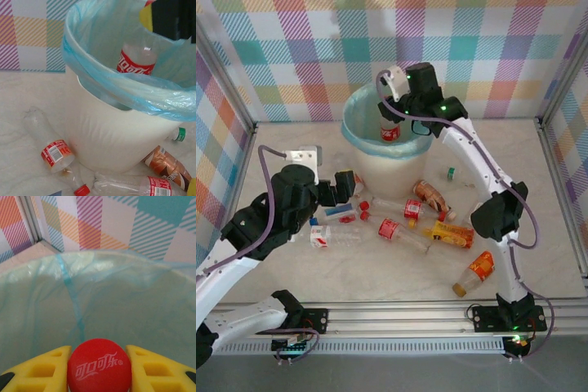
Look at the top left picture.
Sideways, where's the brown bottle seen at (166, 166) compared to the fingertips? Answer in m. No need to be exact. 0.17 meters right
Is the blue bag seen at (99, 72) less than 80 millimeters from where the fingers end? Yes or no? no
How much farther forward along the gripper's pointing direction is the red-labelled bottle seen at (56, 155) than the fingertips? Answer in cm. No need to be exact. approx. 25 centimeters
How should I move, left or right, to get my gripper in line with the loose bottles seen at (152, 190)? right
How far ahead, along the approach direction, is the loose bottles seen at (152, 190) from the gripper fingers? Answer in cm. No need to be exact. approx. 21 centimeters
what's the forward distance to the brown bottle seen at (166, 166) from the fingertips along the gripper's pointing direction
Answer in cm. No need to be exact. approx. 27 centimeters
